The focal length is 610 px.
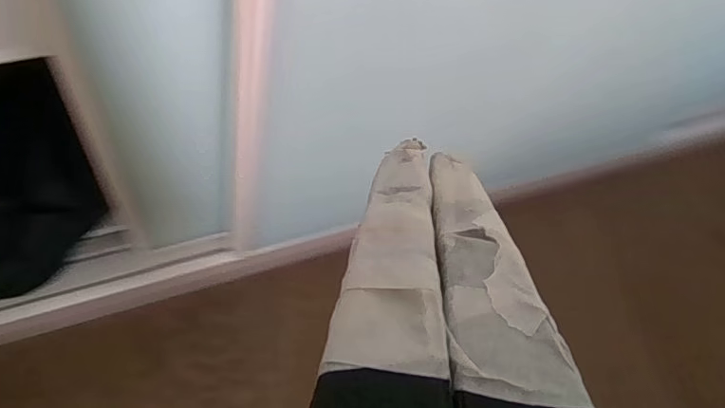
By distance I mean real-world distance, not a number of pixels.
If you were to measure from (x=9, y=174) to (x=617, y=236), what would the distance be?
1.113 meters

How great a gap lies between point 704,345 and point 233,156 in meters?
1.038

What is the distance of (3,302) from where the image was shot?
884mm

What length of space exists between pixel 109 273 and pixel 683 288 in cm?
110.5

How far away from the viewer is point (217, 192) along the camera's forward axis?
737 millimetres

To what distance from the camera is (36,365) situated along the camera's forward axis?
36.69 inches

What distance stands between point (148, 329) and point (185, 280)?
4.21 inches

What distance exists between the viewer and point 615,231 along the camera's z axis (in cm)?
128.9

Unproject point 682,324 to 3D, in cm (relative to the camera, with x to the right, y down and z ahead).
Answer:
(64.6, 24.4, 122.1)

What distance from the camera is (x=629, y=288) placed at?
1.231m

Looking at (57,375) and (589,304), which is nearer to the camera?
(57,375)

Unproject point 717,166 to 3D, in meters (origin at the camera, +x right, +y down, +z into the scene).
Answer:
(0.846, -0.089, 1.439)

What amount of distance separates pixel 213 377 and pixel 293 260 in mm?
226

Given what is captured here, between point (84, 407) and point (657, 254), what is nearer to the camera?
point (84, 407)

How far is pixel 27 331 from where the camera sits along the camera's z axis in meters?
0.890

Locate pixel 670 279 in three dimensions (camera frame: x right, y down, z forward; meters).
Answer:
(0.641, 0.157, 1.262)

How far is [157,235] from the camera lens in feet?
2.626

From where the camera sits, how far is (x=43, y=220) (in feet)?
2.477

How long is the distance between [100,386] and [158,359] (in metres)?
0.093

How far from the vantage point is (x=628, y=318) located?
3.934 ft
